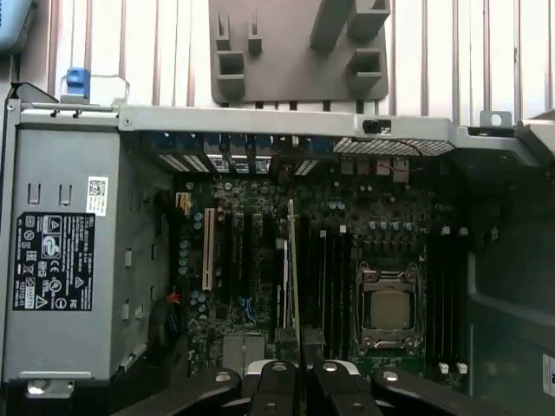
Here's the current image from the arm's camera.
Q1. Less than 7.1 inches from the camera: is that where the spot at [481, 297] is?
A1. No

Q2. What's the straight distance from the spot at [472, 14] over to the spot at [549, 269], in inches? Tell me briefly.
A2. About 12.8 inches.

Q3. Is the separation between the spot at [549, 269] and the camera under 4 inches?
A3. No

